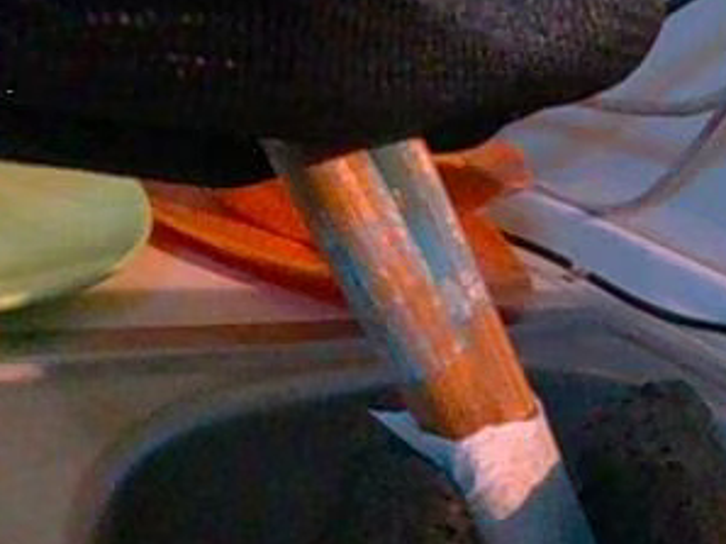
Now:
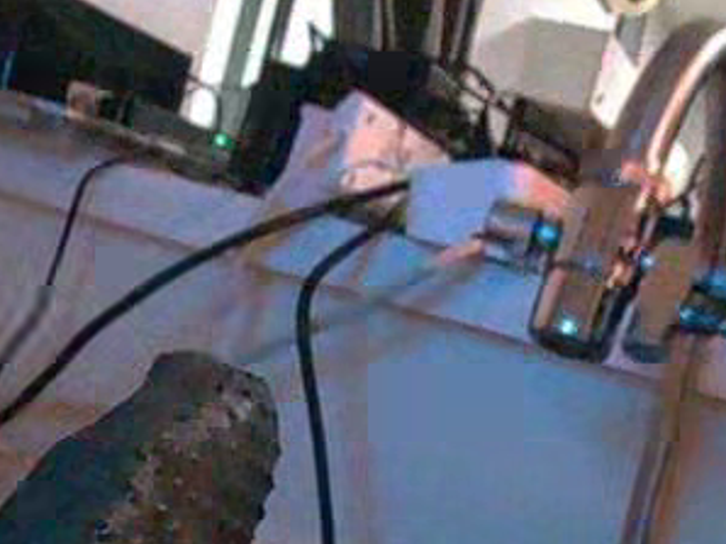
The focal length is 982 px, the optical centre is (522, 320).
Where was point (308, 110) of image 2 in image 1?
out of view
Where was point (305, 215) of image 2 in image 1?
out of view
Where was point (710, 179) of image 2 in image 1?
out of view
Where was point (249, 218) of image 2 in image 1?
out of view
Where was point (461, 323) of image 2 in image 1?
out of view
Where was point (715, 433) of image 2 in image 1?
out of view
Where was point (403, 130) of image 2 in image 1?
out of view
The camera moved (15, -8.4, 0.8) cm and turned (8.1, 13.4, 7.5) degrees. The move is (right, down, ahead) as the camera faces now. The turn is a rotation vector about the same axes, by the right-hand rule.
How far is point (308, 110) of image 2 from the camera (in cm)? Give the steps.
In image 1: out of view, so can't triangulate
Depth ≈ 59.9 cm
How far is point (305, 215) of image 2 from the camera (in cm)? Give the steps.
In image 1: out of view, so can't triangulate
Depth ≈ 51.2 cm
